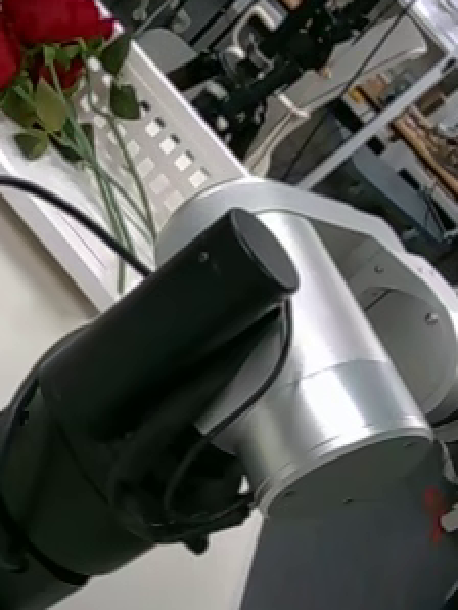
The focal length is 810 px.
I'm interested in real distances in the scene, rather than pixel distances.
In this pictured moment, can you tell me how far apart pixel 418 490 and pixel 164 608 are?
253.8 cm

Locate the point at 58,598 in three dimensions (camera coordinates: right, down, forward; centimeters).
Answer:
(-7.1, 12.2, 32.9)

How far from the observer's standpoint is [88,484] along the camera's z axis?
0.922ft

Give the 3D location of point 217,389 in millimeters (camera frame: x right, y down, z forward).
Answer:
(-4, 28, 269)

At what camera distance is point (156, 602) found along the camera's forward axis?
557mm

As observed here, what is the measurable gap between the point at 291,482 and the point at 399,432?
38 mm

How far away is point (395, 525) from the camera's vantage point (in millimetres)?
2663

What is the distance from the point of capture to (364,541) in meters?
2.456

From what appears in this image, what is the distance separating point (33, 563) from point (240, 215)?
16.2 cm

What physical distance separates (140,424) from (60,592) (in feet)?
0.328

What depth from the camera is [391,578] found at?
244.3cm

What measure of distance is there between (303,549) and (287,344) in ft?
6.693

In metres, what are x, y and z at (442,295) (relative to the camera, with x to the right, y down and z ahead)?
(0.094, -0.004, 0.374)

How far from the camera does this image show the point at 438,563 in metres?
2.720

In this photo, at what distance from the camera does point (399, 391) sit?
0.911 feet

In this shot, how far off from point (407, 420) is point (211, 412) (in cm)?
6.3

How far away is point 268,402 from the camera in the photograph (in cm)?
26.7

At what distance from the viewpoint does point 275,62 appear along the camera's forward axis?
1.273 metres
